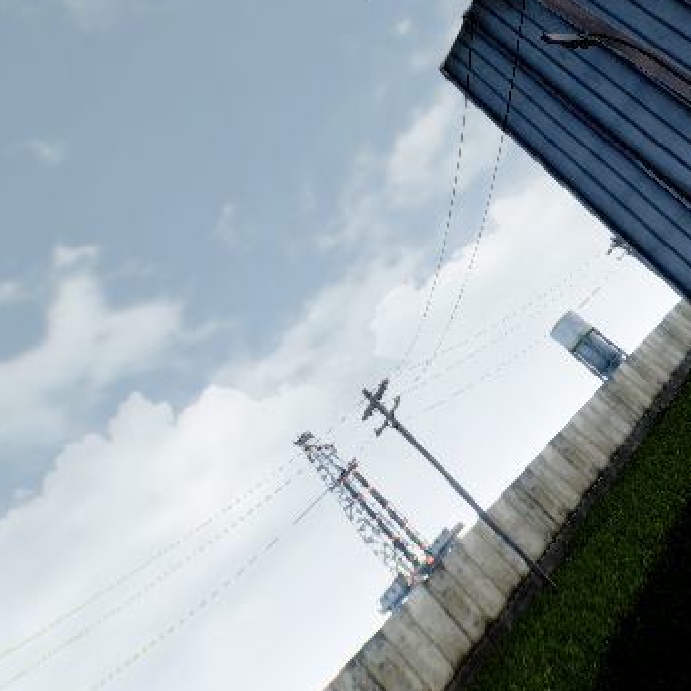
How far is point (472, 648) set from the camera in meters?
24.3

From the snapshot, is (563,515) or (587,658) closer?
(587,658)

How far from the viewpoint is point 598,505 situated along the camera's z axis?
2819cm

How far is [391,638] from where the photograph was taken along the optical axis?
23764 mm

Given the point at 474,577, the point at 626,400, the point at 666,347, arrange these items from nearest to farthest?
the point at 474,577
the point at 626,400
the point at 666,347

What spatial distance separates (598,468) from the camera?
106 feet

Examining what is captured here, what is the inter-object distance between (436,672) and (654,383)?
79.6 ft

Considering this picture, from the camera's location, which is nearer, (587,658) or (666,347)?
(587,658)

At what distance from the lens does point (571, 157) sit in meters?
12.9

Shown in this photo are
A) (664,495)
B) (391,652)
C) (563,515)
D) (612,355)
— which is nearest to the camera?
(664,495)

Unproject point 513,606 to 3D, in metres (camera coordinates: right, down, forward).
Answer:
(6.86, 10.06, 25.86)

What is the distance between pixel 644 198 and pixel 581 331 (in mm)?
64185

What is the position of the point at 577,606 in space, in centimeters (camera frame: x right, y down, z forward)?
(629, 681, 1723)

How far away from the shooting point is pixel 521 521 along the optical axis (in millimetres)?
28694

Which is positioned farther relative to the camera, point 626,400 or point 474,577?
point 626,400

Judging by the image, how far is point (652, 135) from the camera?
11258mm

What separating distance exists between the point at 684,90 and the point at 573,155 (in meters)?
7.44

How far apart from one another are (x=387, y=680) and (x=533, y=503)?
10550 mm

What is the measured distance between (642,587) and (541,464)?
1887cm

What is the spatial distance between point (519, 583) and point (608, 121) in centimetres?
2047

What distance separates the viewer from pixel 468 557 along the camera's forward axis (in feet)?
87.7

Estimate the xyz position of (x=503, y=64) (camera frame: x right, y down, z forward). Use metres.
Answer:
(3.77, -6.64, 13.78)

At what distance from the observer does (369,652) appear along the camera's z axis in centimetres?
2325
